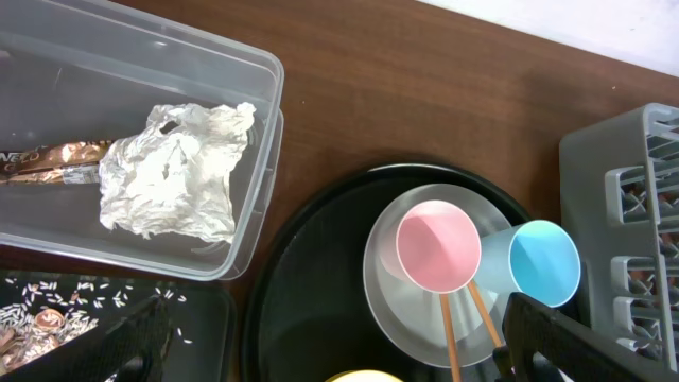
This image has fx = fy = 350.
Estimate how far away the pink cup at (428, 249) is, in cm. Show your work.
Real size ~ 7.4 cm
Edge pixels: (414, 283), (449, 203)
Apparent size = sqrt((449 - 414)**2 + (283 - 203)**2) = 87 px
Depth = focal length * real size / apparent size = 350 * 7.4 / 87 = 29.8 cm
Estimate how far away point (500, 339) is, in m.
0.357
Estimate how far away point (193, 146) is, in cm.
30.8
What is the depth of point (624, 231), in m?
0.358
